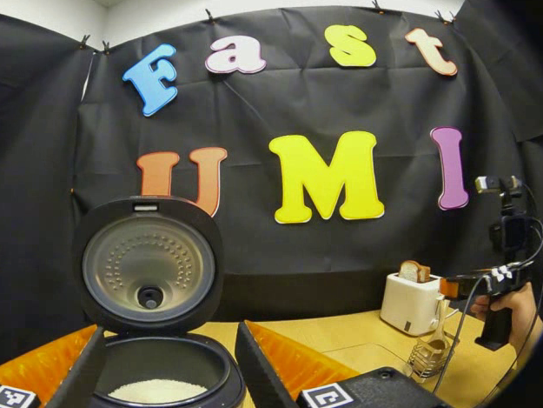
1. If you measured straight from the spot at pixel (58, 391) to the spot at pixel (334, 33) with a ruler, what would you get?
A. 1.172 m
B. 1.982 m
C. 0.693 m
A
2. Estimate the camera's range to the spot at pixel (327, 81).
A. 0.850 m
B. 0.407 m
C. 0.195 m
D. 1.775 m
A
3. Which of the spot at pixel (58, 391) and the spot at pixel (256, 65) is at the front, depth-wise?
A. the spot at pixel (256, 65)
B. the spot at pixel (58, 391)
B
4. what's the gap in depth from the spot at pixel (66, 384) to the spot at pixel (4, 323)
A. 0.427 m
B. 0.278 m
A
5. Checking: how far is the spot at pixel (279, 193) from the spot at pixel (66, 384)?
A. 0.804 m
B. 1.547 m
A
